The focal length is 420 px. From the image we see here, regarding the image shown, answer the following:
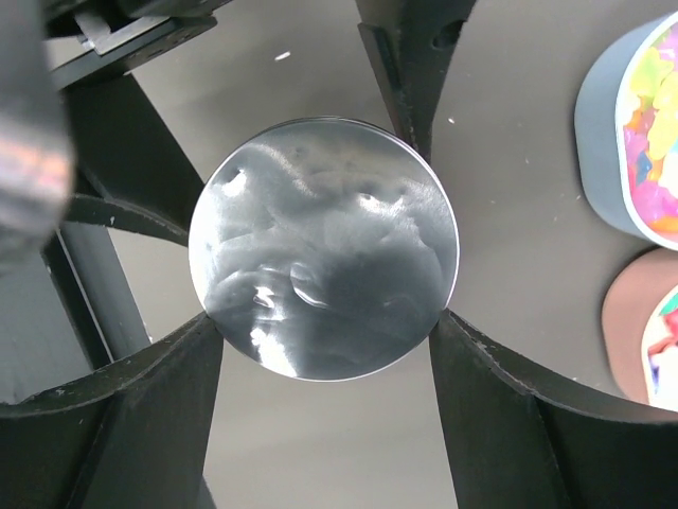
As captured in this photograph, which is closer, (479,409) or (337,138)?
(479,409)

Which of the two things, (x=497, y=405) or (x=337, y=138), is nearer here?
(x=497, y=405)

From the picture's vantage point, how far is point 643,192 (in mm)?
195

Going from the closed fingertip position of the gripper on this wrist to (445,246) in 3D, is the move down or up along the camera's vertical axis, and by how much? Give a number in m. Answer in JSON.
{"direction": "up", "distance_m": 0.024}

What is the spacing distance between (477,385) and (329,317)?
0.05 metres

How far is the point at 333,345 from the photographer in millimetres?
133

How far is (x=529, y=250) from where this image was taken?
22.9 centimetres

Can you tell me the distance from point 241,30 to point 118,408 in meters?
0.19

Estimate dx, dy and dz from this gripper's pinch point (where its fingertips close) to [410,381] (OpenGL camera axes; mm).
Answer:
(47, -54, -102)

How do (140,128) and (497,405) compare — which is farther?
(140,128)

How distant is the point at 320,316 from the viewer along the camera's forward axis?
13.1cm

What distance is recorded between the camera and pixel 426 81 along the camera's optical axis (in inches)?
4.31

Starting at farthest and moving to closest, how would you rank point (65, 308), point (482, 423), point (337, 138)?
point (65, 308), point (337, 138), point (482, 423)

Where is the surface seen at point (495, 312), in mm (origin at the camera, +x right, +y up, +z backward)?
(90, -31, -238)

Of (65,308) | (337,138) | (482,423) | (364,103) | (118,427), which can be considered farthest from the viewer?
(65,308)

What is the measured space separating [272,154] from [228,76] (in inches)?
4.45

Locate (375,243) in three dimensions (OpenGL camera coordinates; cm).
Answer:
(1.1, 0.4, -12.5)

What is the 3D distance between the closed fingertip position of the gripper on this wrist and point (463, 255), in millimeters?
111

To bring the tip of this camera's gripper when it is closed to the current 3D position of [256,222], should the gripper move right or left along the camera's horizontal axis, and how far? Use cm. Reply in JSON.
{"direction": "left", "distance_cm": 2.1}

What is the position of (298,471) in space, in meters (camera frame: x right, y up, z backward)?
(-0.027, -0.140, -0.271)

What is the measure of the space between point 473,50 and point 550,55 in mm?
38

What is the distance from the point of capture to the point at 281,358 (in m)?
0.14

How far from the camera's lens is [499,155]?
0.707ft

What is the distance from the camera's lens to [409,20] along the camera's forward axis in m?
0.08

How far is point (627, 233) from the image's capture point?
8.85 inches

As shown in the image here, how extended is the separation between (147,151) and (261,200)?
0.05 metres

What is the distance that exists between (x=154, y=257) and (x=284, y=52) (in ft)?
0.43
